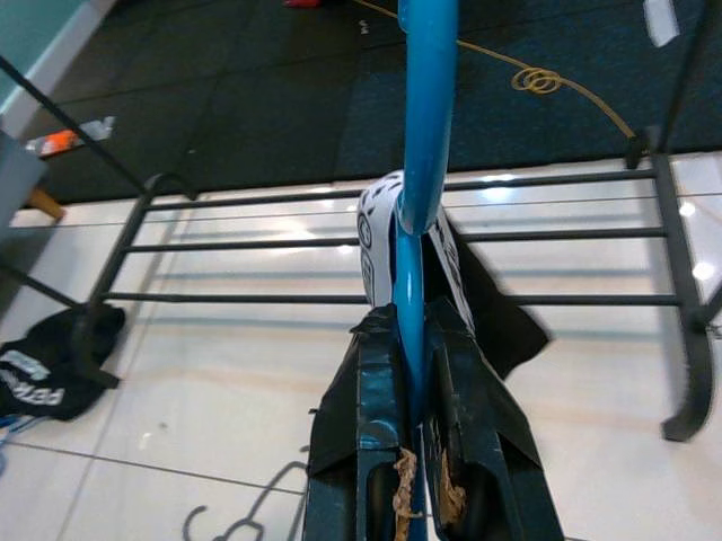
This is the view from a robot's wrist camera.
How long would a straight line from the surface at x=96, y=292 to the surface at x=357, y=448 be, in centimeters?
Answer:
96.6
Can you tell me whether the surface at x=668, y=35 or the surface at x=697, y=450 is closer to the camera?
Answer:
surface at x=697, y=450
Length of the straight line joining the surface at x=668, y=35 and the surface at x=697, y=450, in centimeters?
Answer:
82.0
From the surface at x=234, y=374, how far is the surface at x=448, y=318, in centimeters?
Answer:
83.6
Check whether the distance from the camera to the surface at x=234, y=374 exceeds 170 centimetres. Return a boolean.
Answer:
false
